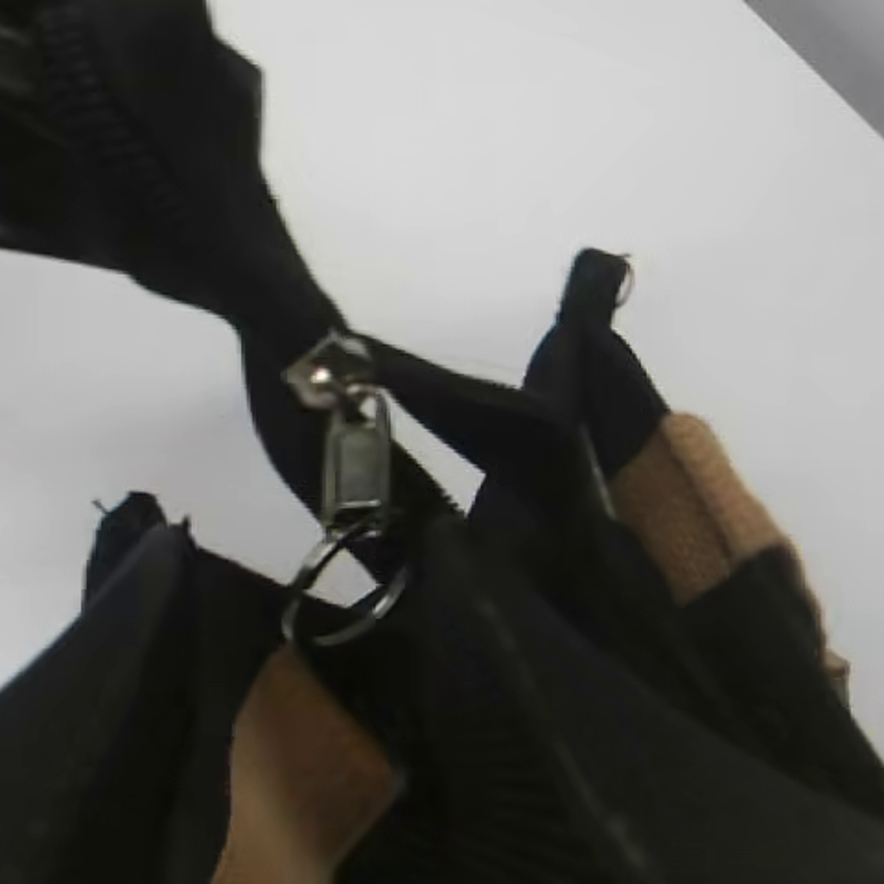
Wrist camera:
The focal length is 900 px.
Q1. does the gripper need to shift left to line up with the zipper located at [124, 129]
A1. yes

